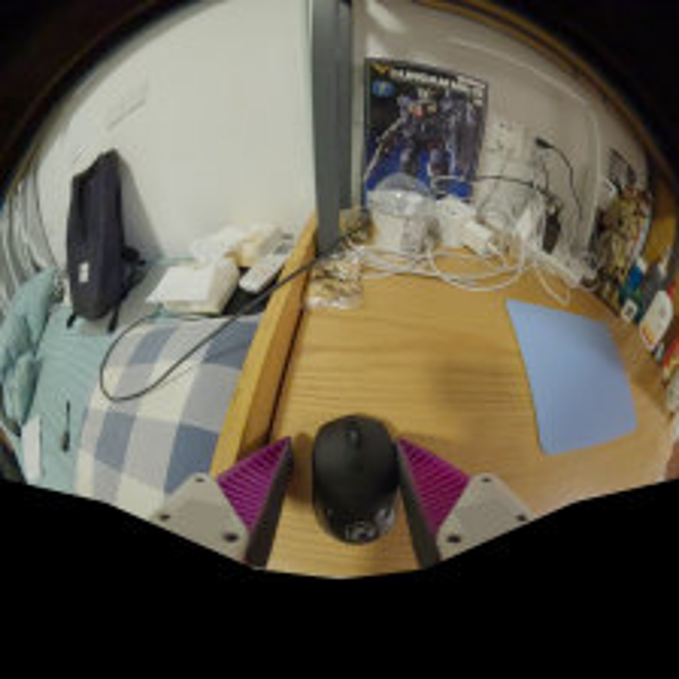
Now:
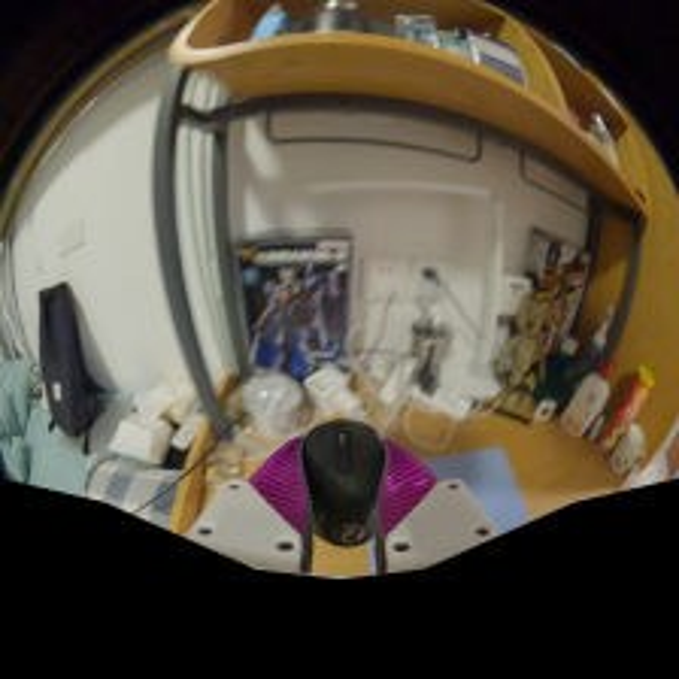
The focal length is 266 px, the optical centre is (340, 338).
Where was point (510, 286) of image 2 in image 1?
[603, 184]
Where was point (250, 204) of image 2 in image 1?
[372, 45]
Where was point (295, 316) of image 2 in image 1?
[427, 135]
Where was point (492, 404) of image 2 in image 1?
[592, 285]
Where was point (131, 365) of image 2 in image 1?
[188, 217]
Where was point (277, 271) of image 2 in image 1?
[414, 88]
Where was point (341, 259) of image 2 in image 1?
[478, 95]
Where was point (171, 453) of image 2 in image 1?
[235, 297]
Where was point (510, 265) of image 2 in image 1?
[599, 169]
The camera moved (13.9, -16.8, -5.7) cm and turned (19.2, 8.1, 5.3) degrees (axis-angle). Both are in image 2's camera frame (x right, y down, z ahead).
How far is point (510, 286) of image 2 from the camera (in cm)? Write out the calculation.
Match in image 1: (603, 184)
Lens distortion: too large to triangulate
Estimated depth ~ 47.0 cm
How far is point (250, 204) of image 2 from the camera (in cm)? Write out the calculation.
Match in image 1: (372, 45)
Lens distortion: too large to triangulate
Estimated depth ~ 42.8 cm
